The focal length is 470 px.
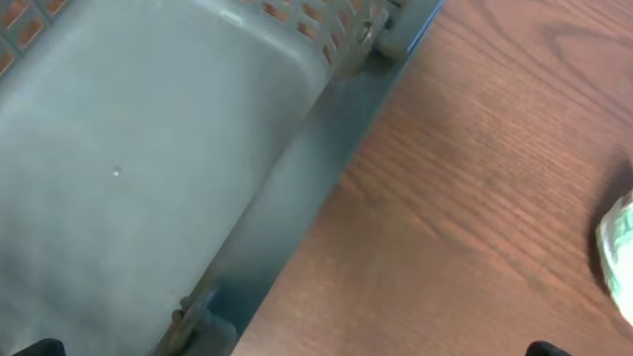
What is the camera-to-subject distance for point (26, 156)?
368 millimetres

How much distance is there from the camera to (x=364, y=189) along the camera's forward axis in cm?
42.4

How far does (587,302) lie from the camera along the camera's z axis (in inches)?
16.64

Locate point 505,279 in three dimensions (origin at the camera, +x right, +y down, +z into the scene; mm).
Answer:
(165, 90, 418)

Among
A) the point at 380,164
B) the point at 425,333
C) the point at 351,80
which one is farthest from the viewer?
the point at 380,164

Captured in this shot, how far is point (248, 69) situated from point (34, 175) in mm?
197

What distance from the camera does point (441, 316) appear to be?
1.318 feet

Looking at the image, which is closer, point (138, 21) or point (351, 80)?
point (351, 80)

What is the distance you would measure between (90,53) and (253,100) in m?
0.146

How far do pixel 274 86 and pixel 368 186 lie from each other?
12.1 cm

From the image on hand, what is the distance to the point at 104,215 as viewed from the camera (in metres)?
0.364

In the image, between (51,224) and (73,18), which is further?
(73,18)

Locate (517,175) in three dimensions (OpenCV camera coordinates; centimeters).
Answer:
(18.6, -0.2, 44.9)

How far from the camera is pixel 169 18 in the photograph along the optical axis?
1.373 feet

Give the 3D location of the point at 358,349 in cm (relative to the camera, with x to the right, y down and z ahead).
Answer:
(3.4, 14.1, 38.4)

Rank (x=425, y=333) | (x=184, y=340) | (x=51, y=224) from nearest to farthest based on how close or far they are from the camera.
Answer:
1. (x=184, y=340)
2. (x=51, y=224)
3. (x=425, y=333)

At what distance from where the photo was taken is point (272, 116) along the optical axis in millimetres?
406

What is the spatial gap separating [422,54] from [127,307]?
35.2cm

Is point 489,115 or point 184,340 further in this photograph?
point 489,115

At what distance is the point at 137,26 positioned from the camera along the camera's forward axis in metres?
0.412

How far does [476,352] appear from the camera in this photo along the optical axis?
1.302 ft

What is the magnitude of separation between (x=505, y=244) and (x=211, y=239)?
258 mm

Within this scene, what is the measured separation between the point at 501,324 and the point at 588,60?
0.939 ft
